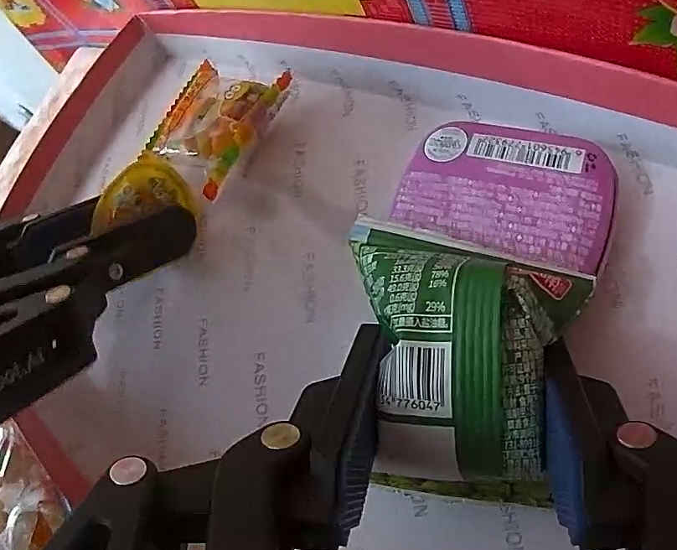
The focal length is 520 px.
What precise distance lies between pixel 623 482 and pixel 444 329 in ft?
0.150

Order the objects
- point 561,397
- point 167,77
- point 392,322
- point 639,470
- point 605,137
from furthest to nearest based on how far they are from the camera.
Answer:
1. point 167,77
2. point 605,137
3. point 392,322
4. point 561,397
5. point 639,470

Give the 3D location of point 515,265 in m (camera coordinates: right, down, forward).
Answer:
(0.040, -0.002, 0.111)

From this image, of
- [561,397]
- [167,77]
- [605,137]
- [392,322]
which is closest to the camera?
[561,397]

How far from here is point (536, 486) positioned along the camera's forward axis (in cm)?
10.3

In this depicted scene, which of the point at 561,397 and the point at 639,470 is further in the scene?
the point at 561,397

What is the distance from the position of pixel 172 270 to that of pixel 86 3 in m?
0.186

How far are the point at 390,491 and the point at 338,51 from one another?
14.2 cm

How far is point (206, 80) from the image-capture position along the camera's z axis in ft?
0.609

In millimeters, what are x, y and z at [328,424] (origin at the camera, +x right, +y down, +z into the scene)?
(-3, 26, 88)

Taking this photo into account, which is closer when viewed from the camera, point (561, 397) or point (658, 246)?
point (561, 397)

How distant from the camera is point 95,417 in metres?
0.179

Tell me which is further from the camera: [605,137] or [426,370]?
[605,137]

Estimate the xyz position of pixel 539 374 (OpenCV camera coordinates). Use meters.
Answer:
(0.039, 0.021, 0.097)

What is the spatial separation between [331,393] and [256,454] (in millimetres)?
23

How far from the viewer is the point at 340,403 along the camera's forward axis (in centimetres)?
9.3

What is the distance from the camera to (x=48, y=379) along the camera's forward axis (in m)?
0.102

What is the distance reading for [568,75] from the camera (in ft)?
0.392

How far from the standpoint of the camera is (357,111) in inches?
6.92

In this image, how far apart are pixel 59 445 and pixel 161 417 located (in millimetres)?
58

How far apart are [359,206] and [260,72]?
0.086 m

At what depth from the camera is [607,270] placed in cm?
12.1

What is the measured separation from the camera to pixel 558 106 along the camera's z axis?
0.130 m
